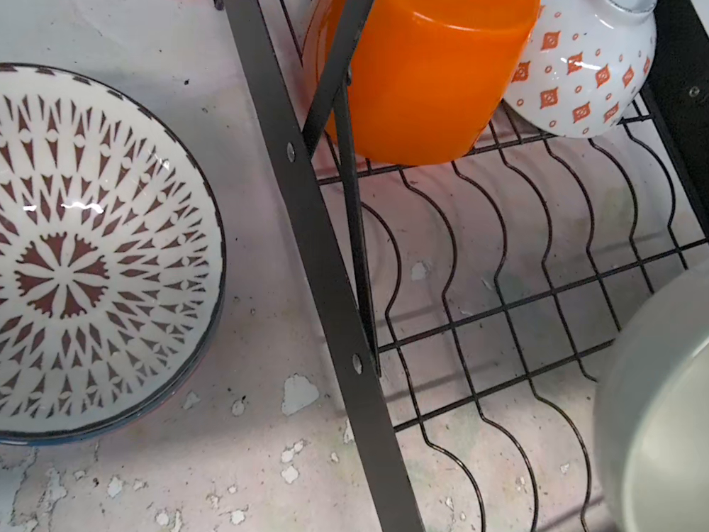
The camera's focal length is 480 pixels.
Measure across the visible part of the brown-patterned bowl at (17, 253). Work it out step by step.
True size: about 11.5 cm
Edge pixels: (17, 64), (17, 442)
Size in the image = 442 - 64 = 378 px
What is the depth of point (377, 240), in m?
0.284
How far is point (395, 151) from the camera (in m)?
0.263
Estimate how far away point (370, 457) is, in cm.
21.3
